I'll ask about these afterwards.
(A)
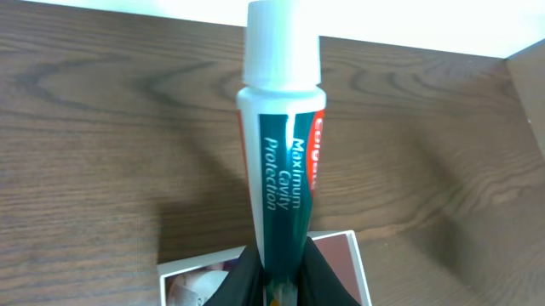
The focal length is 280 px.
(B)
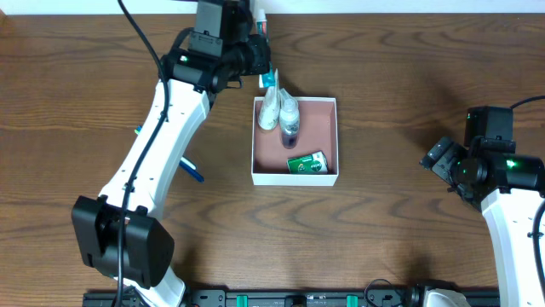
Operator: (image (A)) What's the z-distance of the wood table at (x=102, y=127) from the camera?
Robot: 30.4 centimetres
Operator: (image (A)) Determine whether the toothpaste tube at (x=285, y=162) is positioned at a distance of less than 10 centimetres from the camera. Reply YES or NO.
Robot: YES
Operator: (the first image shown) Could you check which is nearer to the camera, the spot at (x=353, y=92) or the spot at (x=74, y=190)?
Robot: the spot at (x=74, y=190)
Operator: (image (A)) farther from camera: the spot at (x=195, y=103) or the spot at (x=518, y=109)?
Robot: the spot at (x=518, y=109)
